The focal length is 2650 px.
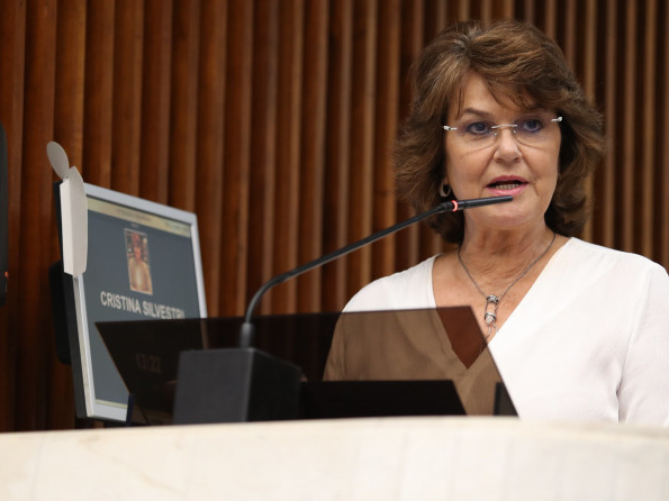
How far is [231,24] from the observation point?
7.53 metres

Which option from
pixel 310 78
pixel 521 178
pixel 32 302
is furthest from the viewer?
pixel 310 78

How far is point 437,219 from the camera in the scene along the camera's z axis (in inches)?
232

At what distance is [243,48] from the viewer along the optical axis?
748 centimetres

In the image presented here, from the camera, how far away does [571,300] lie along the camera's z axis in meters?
5.07

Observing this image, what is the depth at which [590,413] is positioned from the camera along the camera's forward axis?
15.6 ft

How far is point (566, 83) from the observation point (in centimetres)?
541

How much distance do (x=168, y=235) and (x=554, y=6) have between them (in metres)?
2.61

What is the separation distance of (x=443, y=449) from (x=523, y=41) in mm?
2640

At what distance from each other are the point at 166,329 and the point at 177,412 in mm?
256

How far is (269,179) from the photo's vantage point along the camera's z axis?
7.56 m

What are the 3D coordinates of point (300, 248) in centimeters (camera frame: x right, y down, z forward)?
(-10, 0, 782)

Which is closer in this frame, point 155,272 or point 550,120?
point 550,120

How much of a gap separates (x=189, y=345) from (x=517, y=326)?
67.3 inches

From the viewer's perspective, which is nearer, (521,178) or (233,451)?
(233,451)

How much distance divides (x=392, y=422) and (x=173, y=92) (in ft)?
14.5

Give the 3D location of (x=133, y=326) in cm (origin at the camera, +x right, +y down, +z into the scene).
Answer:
(-27, 10, 357)

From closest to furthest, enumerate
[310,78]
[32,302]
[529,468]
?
[529,468], [32,302], [310,78]

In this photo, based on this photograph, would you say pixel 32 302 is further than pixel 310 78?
No

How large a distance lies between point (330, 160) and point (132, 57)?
45.3 inches

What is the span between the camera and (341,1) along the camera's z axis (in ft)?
26.4

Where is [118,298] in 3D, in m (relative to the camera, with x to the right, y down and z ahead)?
(-0.50, 0.11, 6.15)

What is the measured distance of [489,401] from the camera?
332 centimetres
